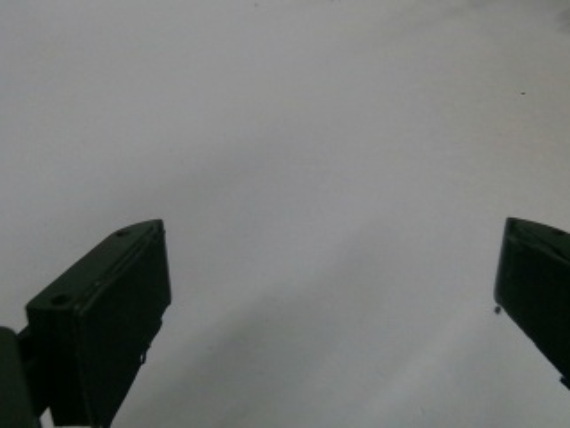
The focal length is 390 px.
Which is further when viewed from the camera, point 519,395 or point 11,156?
point 11,156

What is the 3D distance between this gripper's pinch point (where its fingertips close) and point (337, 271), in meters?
0.042

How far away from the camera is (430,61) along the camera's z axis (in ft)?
0.804

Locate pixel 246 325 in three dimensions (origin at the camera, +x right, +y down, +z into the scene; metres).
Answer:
(-0.013, 0.039, 0.137)

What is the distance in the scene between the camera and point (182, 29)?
0.245 meters

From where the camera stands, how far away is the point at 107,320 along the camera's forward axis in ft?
0.226

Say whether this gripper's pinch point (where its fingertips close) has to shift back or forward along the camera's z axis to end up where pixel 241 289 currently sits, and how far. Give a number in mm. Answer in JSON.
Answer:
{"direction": "forward", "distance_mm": 31}

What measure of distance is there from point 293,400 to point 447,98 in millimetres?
186

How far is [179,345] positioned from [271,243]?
52mm

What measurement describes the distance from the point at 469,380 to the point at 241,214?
4.13 inches

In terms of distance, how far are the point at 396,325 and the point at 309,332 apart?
0.032 meters

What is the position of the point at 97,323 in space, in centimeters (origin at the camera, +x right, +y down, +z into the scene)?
(-3.2, 1.9, 6.6)

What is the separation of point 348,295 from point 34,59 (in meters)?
0.212

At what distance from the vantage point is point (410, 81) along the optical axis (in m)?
0.230

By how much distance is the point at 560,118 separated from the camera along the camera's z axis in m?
0.221

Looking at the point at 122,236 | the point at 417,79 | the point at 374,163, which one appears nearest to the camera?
the point at 122,236

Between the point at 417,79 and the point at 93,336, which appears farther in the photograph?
the point at 417,79

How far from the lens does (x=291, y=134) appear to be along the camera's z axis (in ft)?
0.641

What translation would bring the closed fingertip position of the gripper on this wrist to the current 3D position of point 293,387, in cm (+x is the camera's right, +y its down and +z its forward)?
(-0.9, 4.9, 1.2)

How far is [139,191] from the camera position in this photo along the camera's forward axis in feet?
0.550

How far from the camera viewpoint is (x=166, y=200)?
16.6 cm

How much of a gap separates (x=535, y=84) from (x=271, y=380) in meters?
0.239

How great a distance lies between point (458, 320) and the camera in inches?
5.65

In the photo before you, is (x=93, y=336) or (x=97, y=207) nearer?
(x=93, y=336)

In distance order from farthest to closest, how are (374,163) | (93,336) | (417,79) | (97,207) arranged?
1. (417,79)
2. (374,163)
3. (97,207)
4. (93,336)

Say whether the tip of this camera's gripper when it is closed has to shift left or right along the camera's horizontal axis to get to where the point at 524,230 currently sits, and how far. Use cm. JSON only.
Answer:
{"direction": "right", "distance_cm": 4.1}

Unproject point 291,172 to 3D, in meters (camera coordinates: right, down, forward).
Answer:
(0.003, -0.020, 0.181)
